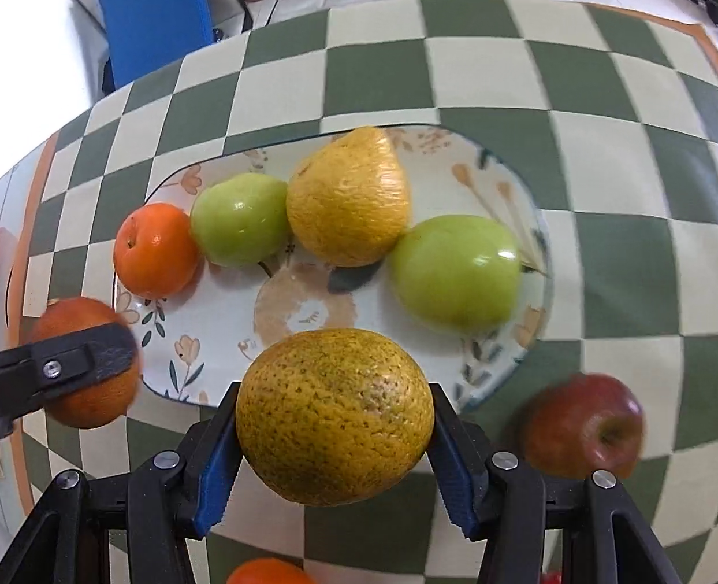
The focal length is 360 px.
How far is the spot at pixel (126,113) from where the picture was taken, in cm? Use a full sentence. From the viewpoint of this photo, the spot at pixel (126,113) is 28.9 cm away.
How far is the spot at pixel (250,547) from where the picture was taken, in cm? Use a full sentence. The spot at pixel (250,547) sits 19.1 cm from the camera.
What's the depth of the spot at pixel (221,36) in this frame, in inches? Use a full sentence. From the viewpoint of this photo, the spot at pixel (221,36) is 26.4 in away.
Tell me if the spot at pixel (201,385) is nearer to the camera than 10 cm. No
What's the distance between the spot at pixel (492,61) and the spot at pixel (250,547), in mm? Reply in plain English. Straight-line distance, the spot at pixel (492,61) to the spot at pixel (250,547): 385 mm.
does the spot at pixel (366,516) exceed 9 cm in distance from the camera Yes
